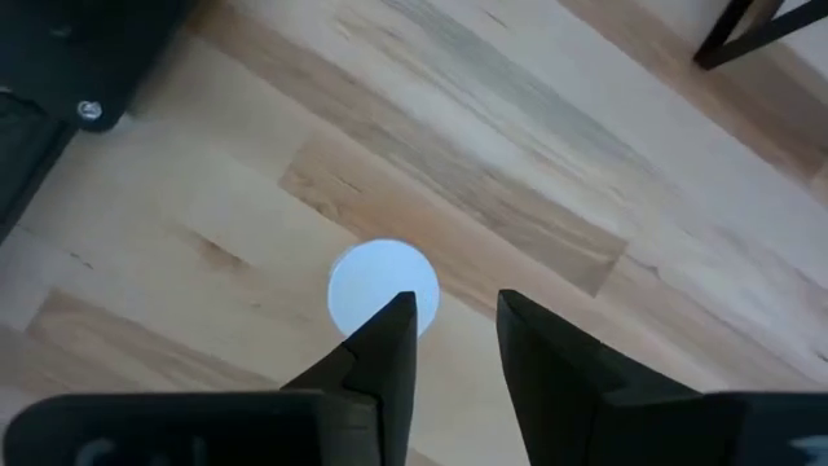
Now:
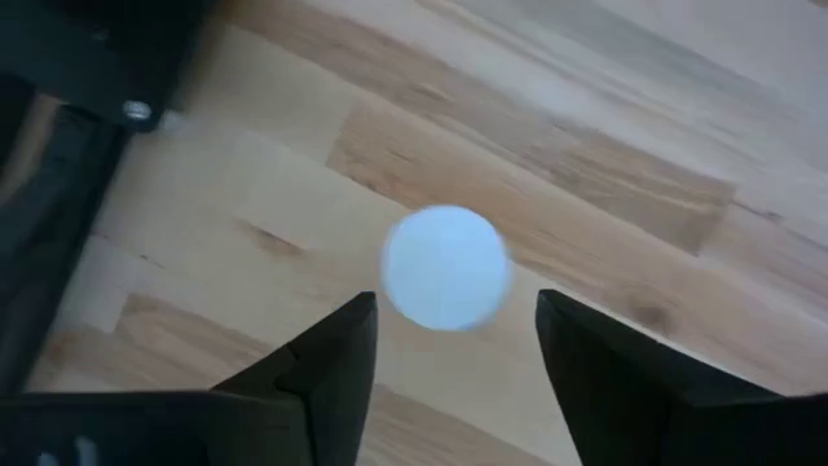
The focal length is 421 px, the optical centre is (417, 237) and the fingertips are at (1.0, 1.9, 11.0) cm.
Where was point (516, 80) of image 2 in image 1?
[456, 128]
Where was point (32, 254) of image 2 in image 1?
out of view
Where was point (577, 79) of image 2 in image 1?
[508, 136]
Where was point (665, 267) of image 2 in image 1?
[569, 304]
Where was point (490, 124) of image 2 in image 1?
[433, 166]
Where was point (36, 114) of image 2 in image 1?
out of view
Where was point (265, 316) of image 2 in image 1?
[202, 325]
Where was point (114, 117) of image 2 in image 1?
[62, 113]
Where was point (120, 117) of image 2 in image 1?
[73, 115]
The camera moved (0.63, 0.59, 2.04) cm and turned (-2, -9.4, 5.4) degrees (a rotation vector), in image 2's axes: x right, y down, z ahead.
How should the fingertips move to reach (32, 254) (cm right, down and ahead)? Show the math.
Same point in image 1: out of view, so can't triangulate
Depth: about 20.5 cm
Right of the camera: about -19.0 cm
Down from the camera: about 0.8 cm
Offset = (right, down, depth) - fingertips = (-19.0, 0.8, 20.5) - (1.0, 1.9, 11.0) = (-20.0, -1.1, 9.5) cm
Would closing now pinch that exact spot? no
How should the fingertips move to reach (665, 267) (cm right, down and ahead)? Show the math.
Same point in image 1: (569, 304)
Lens distortion: small
Without the rotation = (569, 304) rotated by (2, 9.4, -5.4) degrees = (657, 275)
Shift in x = 657 - 665 = -8 px, too small to triangulate
Depth: about 21.2 cm
Right of the camera = (x - centre x) * depth / focal length = (665 - 417) * 21.2 / 421 = 12.5 cm
Down from the camera = (y - centre y) * depth / focal length = (267 - 237) * 21.2 / 421 = 1.5 cm
Offset = (right, down, depth) - fingertips = (12.5, 1.5, 21.2) - (1.0, 1.9, 11.0) = (11.5, -0.4, 10.2) cm
Would closing now pinch that exact spot? no
